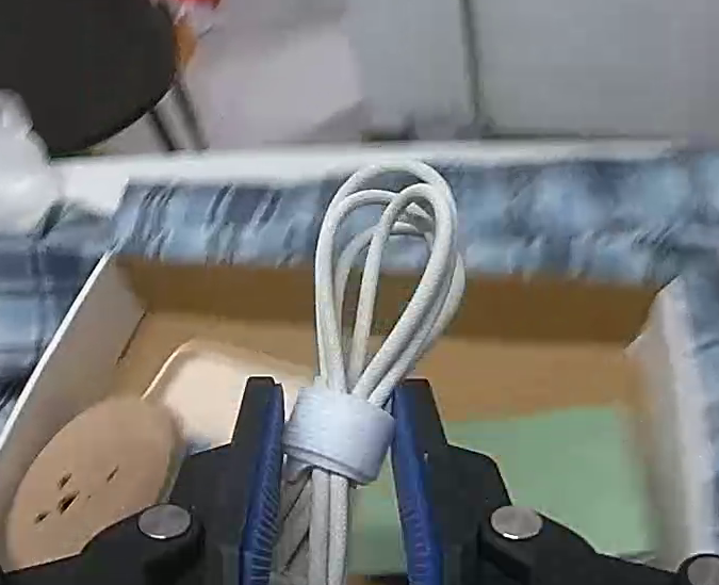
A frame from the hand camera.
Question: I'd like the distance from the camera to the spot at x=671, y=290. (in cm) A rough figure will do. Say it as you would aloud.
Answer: twenty-three centimetres

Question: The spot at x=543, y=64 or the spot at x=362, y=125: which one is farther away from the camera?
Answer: the spot at x=362, y=125

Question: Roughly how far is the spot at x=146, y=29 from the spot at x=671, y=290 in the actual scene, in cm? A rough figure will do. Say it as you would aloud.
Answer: one hundred five centimetres

